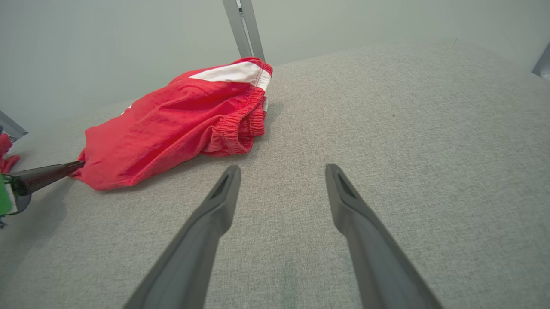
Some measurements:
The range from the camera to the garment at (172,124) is 23.8 centimetres.
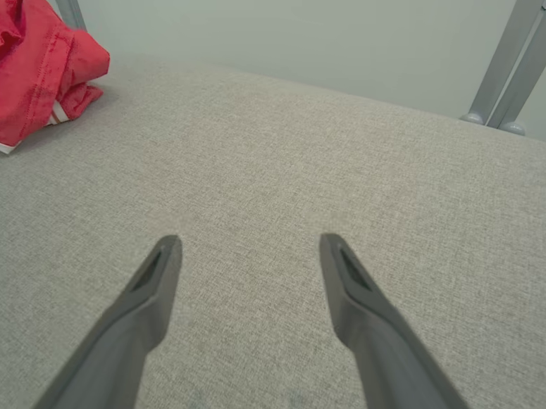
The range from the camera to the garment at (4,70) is 30.2 centimetres.
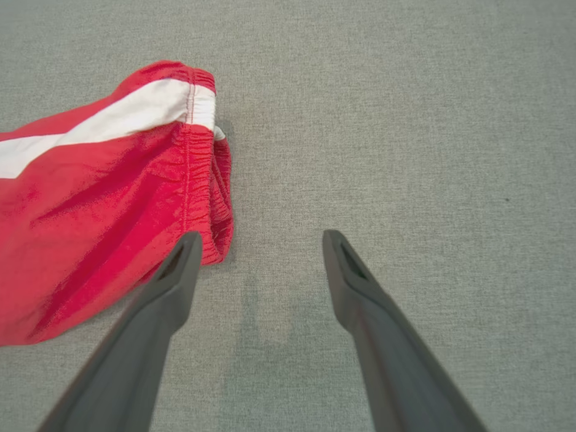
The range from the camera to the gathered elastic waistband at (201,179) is 17.5 centimetres.
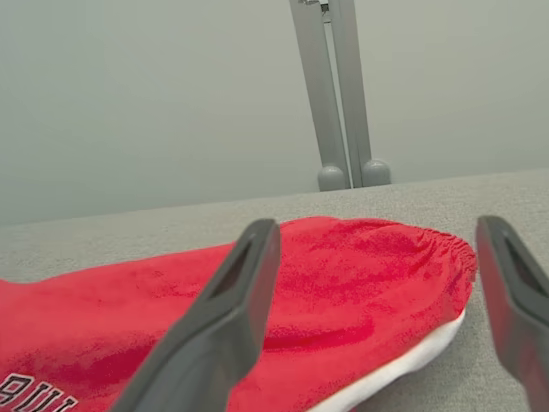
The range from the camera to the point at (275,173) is 74.4 centimetres.
